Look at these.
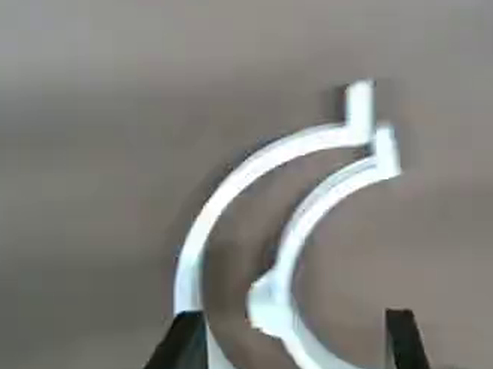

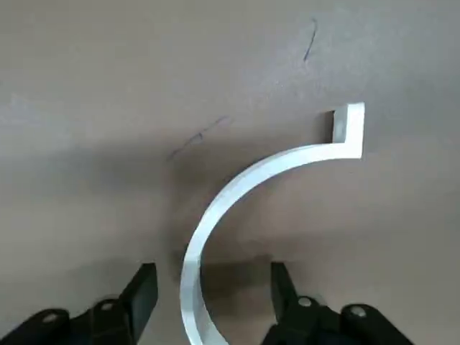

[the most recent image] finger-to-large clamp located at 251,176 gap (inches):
2.6
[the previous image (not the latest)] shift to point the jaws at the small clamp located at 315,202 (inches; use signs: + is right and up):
[+0.1, +0.3]
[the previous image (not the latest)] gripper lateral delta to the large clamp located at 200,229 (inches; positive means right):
-2.0
